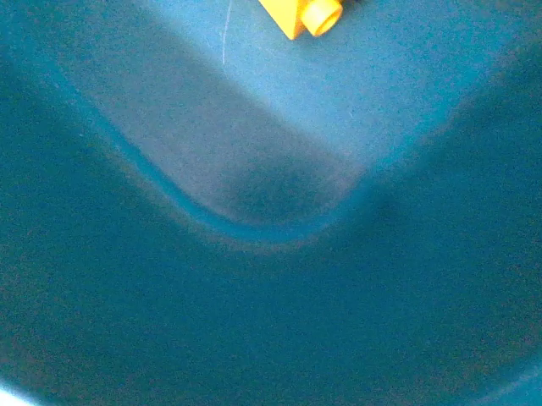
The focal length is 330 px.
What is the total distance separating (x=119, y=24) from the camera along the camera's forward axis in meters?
0.092

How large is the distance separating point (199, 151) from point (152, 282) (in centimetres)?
5.5

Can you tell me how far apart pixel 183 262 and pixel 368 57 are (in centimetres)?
7.8

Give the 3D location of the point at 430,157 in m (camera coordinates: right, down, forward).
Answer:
(0.038, -0.012, 0.079)

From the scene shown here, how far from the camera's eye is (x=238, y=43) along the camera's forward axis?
0.093 meters

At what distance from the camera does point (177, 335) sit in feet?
0.128

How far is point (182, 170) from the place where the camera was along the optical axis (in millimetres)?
93

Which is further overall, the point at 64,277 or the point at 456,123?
the point at 456,123

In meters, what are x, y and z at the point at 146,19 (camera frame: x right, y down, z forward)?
(-0.035, -0.052, 0.092)

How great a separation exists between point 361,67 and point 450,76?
0.025 m

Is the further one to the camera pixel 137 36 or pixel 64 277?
pixel 137 36

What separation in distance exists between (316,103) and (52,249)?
75 millimetres

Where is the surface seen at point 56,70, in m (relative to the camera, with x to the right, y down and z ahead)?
(-0.055, -0.035, 0.084)

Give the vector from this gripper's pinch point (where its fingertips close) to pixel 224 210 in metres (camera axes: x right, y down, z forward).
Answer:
(-0.015, -0.034, 0.000)

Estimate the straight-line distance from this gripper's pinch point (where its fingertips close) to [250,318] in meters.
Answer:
0.052

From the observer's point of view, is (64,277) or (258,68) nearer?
(64,277)

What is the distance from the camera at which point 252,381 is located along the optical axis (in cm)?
3.5

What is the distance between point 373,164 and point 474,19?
0.049 metres

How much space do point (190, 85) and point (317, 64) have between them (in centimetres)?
3.6

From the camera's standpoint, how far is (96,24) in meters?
0.090

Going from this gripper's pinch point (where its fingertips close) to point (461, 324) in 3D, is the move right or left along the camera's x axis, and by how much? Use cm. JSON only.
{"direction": "right", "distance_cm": 2.0}

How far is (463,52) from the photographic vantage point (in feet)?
0.299

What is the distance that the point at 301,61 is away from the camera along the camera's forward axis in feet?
0.307

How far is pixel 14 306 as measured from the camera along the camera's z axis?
0.108 feet
